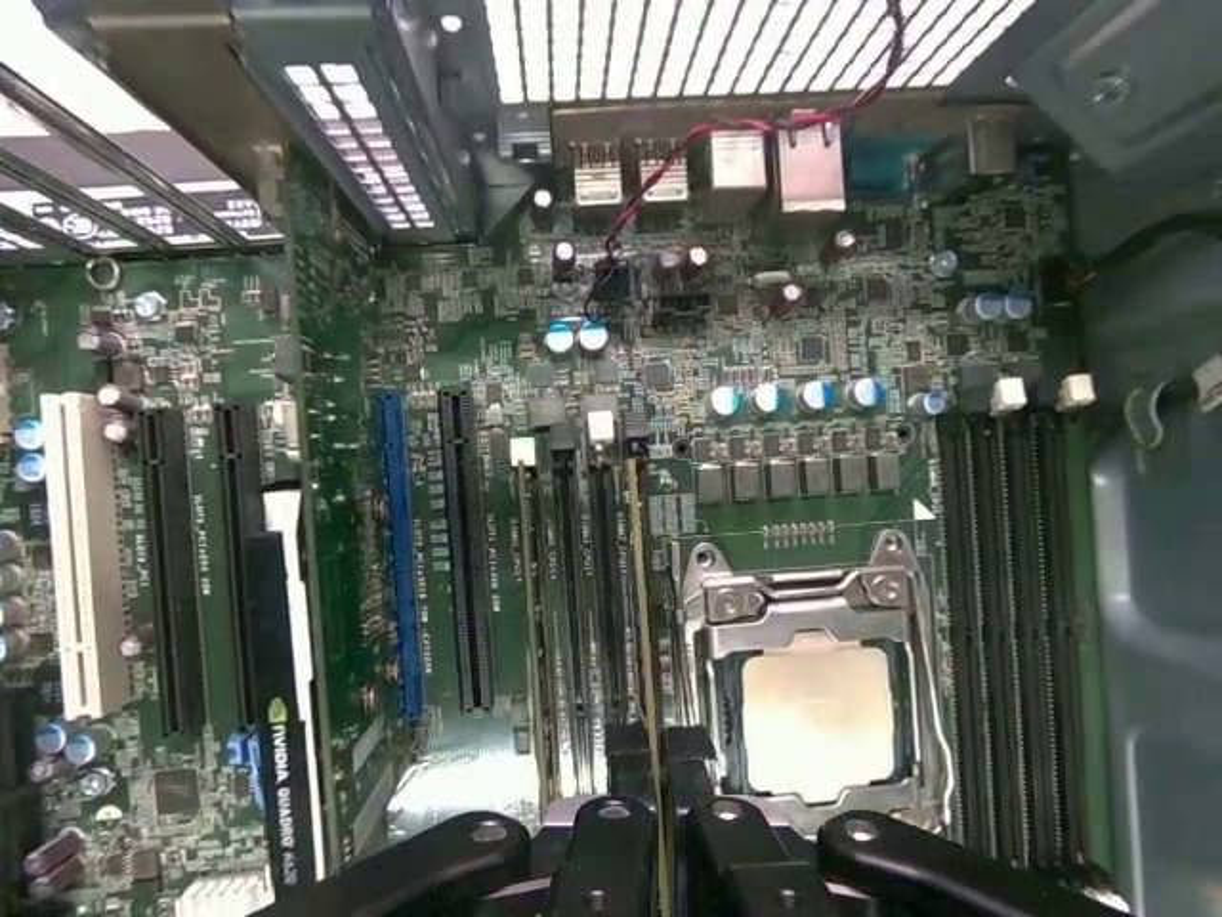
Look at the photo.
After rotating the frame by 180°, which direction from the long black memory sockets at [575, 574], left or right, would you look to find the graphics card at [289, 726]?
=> right
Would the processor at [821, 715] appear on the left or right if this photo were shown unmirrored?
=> right
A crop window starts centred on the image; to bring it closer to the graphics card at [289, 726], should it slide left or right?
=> left
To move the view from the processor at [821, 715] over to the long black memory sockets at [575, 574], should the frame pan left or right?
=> left
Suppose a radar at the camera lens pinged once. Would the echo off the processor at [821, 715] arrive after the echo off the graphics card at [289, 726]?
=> yes
